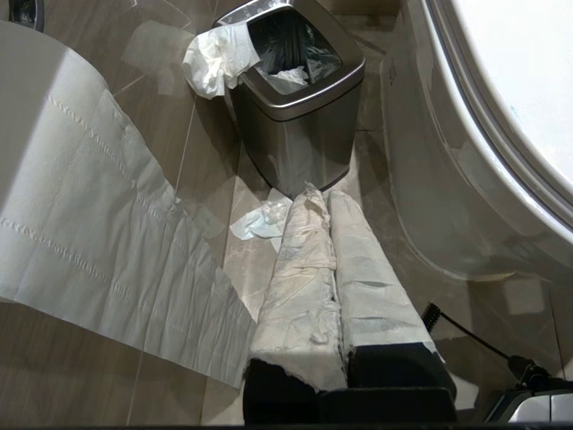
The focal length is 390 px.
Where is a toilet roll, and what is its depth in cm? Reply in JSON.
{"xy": [50, 226], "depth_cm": 15.0}
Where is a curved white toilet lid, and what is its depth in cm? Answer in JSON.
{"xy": [570, 55], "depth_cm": 33.3}
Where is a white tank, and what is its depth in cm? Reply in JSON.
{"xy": [524, 82], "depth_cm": 32.6}
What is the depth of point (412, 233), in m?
0.70
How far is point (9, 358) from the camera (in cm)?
24.0
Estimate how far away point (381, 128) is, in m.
0.85
